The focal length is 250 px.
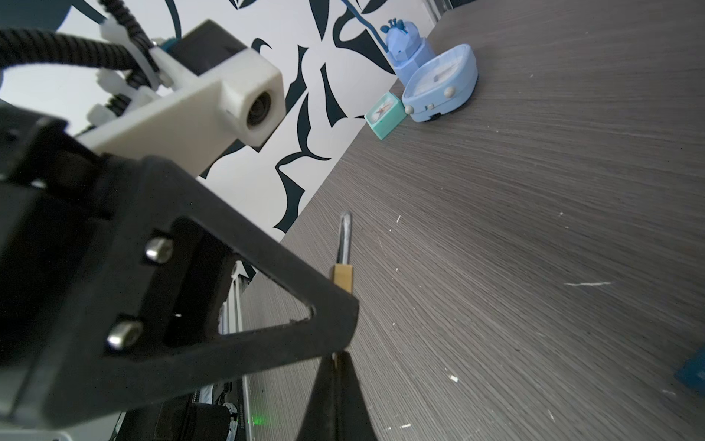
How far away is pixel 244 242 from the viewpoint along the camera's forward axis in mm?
76

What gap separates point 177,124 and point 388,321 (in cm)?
25.0

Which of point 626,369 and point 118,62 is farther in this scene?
point 626,369

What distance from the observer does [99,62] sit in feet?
0.32

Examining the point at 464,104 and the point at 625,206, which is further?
the point at 464,104

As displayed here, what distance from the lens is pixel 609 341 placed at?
16.8cm

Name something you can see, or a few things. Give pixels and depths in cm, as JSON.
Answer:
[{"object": "light blue alarm clock", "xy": [443, 86], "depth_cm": 32.7}]

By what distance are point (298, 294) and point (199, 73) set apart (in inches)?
3.93

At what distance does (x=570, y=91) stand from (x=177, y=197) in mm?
349

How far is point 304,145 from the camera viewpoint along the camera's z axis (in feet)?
1.84

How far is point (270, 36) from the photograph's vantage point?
0.46 metres

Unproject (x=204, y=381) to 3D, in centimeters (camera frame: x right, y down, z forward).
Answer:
(-4.1, 4.1, 6.6)

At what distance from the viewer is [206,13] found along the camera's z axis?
1.323 ft

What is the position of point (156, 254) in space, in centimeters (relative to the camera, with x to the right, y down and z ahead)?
(-5.4, 0.9, 6.5)

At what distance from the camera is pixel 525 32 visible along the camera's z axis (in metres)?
0.34

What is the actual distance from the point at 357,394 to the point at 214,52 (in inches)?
5.56

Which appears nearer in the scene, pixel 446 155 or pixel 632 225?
pixel 632 225

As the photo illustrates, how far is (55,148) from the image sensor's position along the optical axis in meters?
0.06
